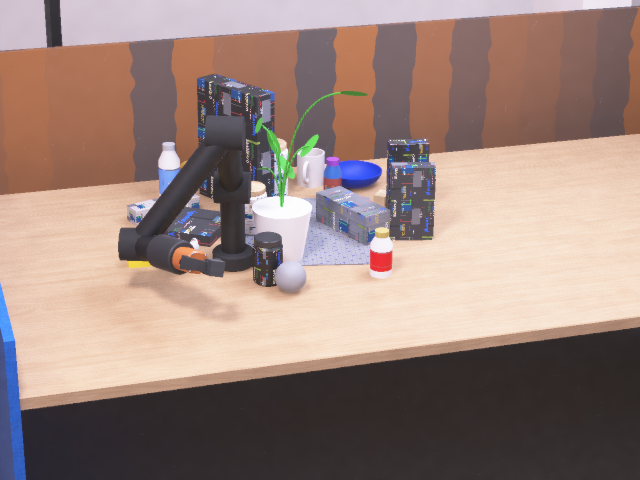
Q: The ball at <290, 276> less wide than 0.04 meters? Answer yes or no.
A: no
